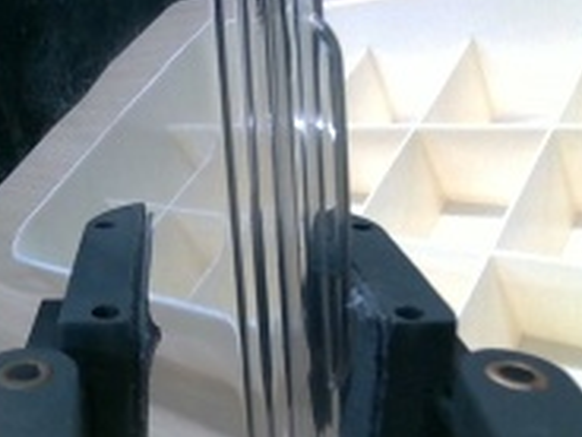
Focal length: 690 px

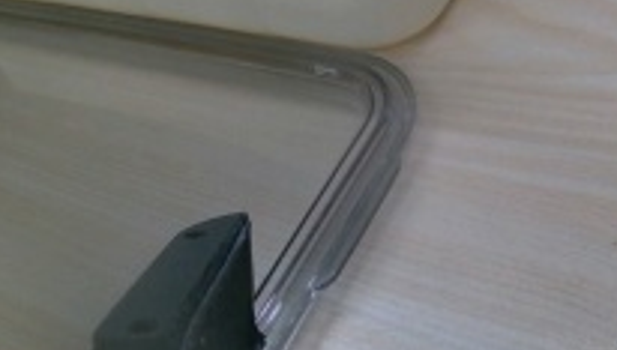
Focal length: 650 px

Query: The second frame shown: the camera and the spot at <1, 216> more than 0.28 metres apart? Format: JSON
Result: {"result": false}
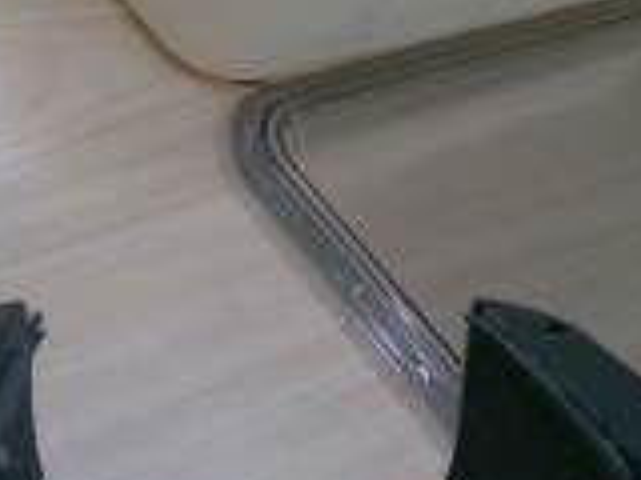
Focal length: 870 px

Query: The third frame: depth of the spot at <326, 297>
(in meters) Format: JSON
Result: {"result_m": 0.21}
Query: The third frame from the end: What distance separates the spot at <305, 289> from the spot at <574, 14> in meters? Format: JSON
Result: {"result_m": 0.27}
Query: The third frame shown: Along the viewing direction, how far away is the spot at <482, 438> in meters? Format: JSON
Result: {"result_m": 0.10}
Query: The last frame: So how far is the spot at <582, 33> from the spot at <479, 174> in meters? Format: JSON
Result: {"result_m": 0.11}
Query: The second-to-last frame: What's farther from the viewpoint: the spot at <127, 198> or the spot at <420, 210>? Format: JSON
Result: {"result": "spot at <127, 198>"}
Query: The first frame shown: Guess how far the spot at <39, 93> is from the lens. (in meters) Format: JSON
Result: {"result_m": 0.17}
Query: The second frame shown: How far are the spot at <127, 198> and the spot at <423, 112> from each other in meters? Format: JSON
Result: {"result_m": 0.09}
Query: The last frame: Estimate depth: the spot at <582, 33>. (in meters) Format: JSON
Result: {"result_m": 0.35}
